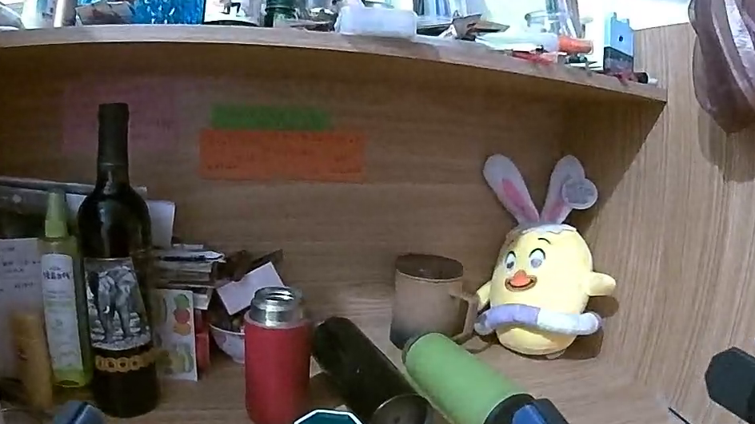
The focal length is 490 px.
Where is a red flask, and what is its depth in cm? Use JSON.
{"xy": [276, 326], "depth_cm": 42.1}
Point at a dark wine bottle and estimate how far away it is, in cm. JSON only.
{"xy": [116, 243], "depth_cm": 40.8}
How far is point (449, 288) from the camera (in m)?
0.593
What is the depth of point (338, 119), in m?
0.613
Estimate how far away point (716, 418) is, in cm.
38.5
